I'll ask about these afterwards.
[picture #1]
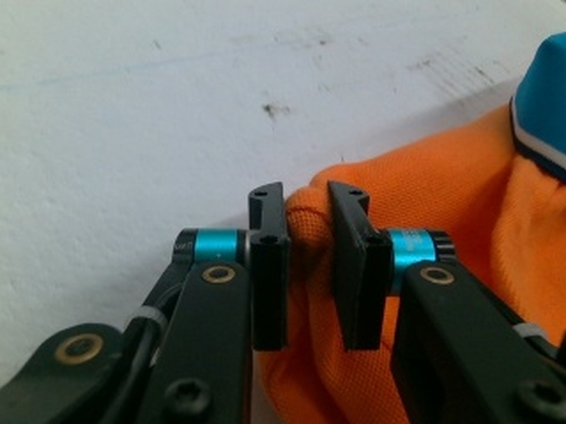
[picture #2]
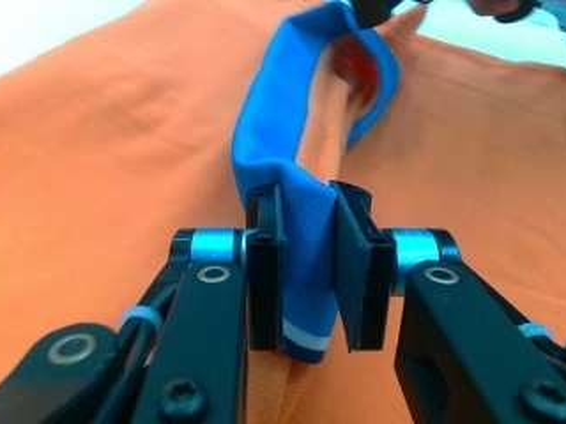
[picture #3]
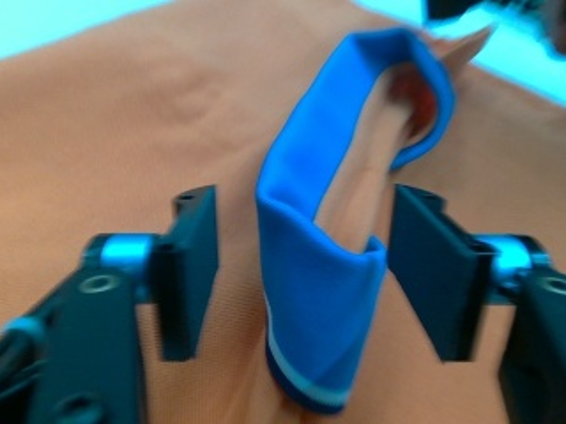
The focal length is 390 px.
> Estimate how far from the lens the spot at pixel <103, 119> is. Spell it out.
Nineteen centimetres
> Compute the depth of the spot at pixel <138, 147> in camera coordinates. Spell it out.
Eighteen centimetres
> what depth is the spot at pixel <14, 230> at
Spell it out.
Fourteen centimetres
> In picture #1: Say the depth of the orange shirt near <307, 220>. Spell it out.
Ten centimetres
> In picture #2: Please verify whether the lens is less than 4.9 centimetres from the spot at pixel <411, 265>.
No
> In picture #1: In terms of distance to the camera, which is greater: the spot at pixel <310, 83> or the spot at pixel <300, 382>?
The spot at pixel <310, 83>
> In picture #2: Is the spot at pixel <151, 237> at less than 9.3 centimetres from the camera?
No
